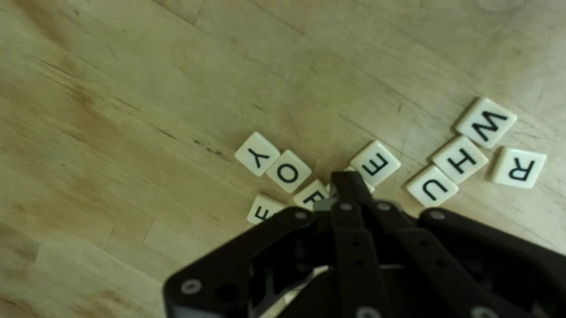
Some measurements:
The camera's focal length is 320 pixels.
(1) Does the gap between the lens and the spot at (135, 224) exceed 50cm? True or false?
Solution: false
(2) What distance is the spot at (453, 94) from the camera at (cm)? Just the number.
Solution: 15.1
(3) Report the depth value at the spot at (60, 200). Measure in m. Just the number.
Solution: 0.211
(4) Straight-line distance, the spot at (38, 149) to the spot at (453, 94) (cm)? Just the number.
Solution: 23.6
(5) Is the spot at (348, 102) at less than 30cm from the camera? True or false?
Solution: true
